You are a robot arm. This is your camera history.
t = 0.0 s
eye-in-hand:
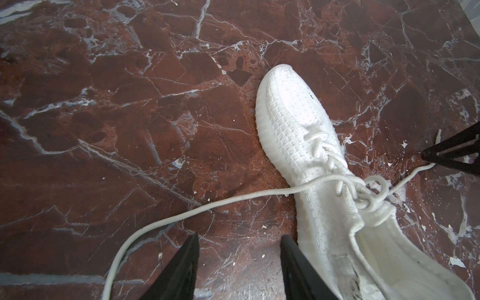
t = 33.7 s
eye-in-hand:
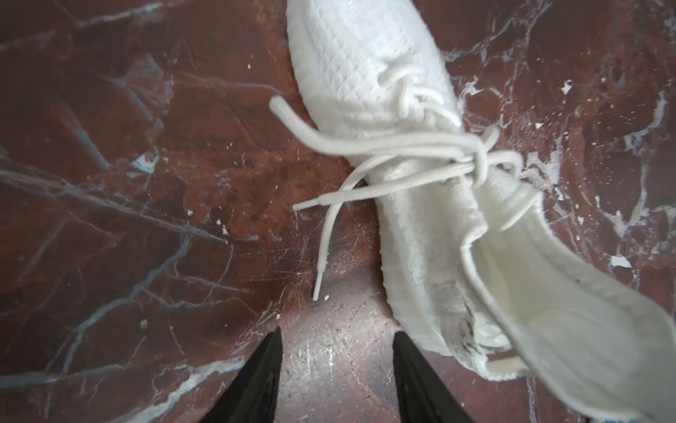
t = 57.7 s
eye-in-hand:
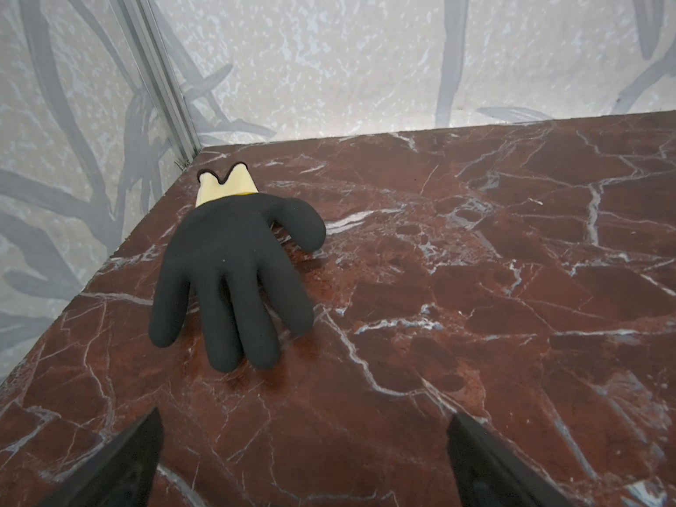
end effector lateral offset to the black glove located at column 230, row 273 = Left by 50 mm.
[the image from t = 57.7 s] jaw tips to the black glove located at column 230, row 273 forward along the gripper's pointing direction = 126 mm.
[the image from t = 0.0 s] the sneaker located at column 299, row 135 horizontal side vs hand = Right.
